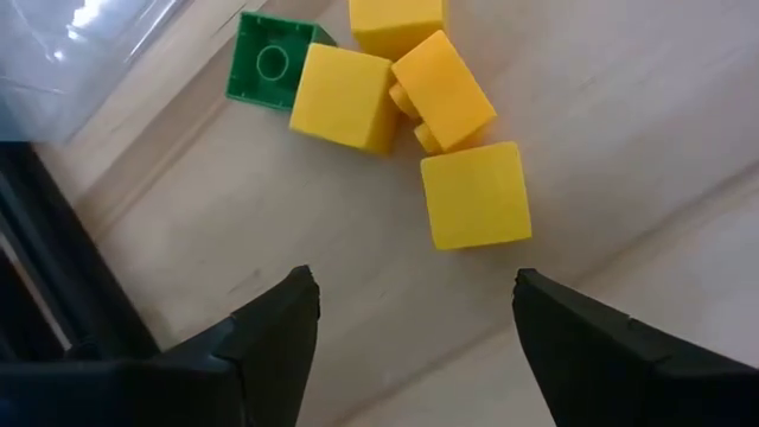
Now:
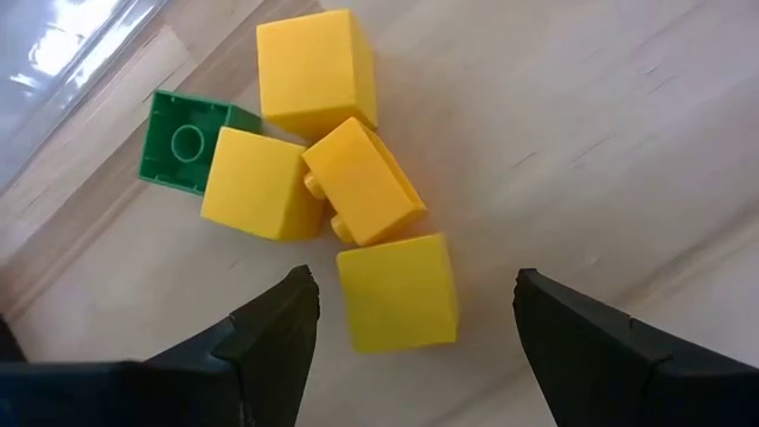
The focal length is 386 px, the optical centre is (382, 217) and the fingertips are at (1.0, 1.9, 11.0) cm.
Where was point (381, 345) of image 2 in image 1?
[460, 243]
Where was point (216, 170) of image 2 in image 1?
[305, 84]
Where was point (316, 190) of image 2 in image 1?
[401, 101]
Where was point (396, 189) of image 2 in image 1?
[480, 96]
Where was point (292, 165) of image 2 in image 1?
[379, 78]
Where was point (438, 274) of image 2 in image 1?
[514, 178]
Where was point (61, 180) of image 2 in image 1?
[139, 109]
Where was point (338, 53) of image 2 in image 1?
out of view
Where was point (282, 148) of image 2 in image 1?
[370, 62]
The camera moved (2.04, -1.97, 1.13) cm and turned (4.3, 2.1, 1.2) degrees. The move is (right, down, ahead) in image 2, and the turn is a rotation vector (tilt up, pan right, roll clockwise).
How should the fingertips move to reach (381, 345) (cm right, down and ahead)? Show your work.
In image 1: (460, 243)
Lens distortion: small
Corrected for the turn = (460, 243) rotated by (-4.3, -2.1, -1.2) degrees = (447, 271)
Shift in y = 271 − 345 = -74 px
Pixels from centre = 271 − 217 = 54 px
Depth = (focal length × move down − pixels from centre × move ahead) ÷ shift = (386 × (-1.97) − 54 × 1.13) ÷ (-74) = (-760.42 − 61.02) ÷ (-74) = -821.44 ÷ (-74) = 11.1 cm
Right of the camera = (x − centre x) × depth ÷ focal length = (381 − 382) × 11.1 ÷ 386 = 0.0 cm
Down from the camera = (y − centre y) × depth ÷ focal length = (345 − 217) × 11.1 ÷ 386 = 3.7 cm
Offset = (right, down, depth) − fingertips = (0.0, 3.7, 11.1) − (1.0, 1.9, 11.0) = (-1.0, 1.8, 0.1) cm
Between the fingers? maybe
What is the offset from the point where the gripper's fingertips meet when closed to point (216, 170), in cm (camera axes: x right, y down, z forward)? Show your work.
In image 1: (305, 84)
Lens distortion: small
Corrected for the turn = (305, 84) rotated by (-4.3, -2.1, -1.2) degrees = (290, 116)
Shift in x = 290 − 216 = 74 px
Pixels from centre = 290 − 382 = -92 px
Depth = (focal length × move right − pixels from centre × move ahead) ÷ shift = (386 × 2.04 − (-92) × 1.13) ÷ 74 = (787.44 − (-103.96)) ÷ 74 = 891.4 ÷ 74 = 12.0 cm
Right of the camera = (x − centre x) × depth ÷ focal length = (216 − 382) × 12.0 ÷ 386 = -5.2 cm
Down from the camera = (y − centre y) × depth ÷ focal length = (170 − 217) × 12.0 ÷ 386 = -1.5 cm
Offset = (right, down, depth) − fingertips = (-5.2, -1.5, 12.0) − (1.0, 1.9, 11.0) = (-6.2, -3.4, 1.0) cm
Between the fingers? no
